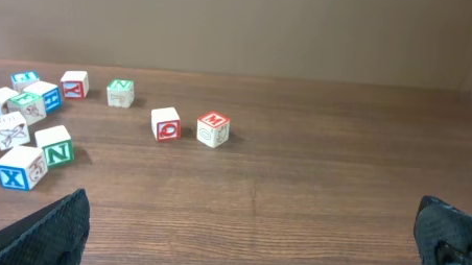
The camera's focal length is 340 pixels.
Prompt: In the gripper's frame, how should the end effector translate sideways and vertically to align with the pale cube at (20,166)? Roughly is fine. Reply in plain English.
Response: To line the gripper up with the pale cube at (20,166) in its own frame, it should move 22 cm left and 13 cm down.

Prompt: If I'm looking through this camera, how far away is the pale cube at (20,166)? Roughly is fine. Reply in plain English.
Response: The pale cube at (20,166) is at a depth of 32 cm.

